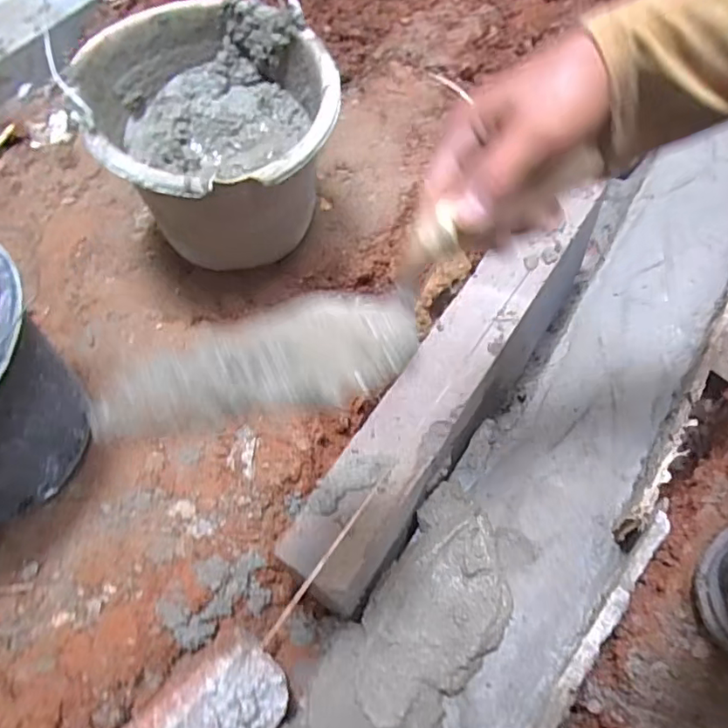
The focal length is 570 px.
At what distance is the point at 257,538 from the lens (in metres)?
0.558

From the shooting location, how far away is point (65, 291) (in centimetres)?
75.1

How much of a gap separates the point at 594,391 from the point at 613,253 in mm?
210

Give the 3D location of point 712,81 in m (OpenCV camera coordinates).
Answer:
(0.184, -0.149, 0.308)

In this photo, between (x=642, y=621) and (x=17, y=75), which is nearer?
(x=642, y=621)

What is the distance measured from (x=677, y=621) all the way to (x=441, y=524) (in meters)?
0.206

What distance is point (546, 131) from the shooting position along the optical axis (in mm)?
293

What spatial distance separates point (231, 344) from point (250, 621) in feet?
1.214

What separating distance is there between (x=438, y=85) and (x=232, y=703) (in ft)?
2.698

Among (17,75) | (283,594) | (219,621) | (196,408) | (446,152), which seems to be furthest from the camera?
(17,75)

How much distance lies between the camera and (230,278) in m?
0.704

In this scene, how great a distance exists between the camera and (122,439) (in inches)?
10.45

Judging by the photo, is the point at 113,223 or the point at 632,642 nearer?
the point at 632,642

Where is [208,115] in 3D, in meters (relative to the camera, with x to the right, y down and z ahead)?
(-0.182, -0.289, 0.670)

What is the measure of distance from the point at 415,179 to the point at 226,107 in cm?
25.9

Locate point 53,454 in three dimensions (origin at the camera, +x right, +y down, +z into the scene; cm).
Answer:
(-31.4, 9.2, 57.0)

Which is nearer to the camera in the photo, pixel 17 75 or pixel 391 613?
pixel 391 613

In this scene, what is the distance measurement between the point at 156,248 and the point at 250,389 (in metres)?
0.548

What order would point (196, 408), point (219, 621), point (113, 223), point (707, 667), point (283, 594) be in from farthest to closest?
1. point (113, 223)
2. point (283, 594)
3. point (219, 621)
4. point (707, 667)
5. point (196, 408)

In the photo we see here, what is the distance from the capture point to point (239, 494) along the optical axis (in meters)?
0.564

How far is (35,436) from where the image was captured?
540mm

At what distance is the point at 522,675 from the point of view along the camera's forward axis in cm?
49.3

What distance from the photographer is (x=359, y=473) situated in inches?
20.76
